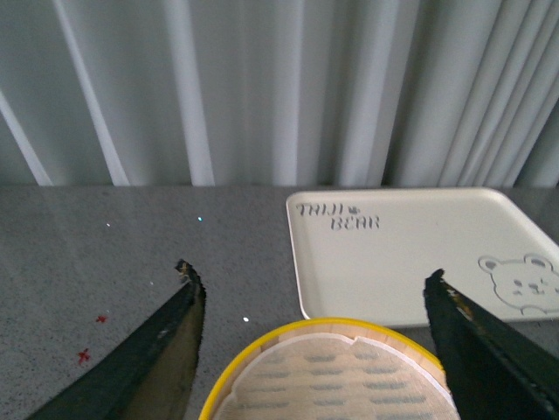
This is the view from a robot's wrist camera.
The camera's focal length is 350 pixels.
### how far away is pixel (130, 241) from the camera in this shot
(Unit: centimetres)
52.5 cm from the camera.

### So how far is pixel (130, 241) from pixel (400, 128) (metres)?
Looks like 0.500 m.

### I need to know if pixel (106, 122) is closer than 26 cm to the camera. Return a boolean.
False

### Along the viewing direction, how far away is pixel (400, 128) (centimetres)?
Somewhere near 63.4 cm.

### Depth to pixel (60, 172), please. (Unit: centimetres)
Roughly 63.9 cm.

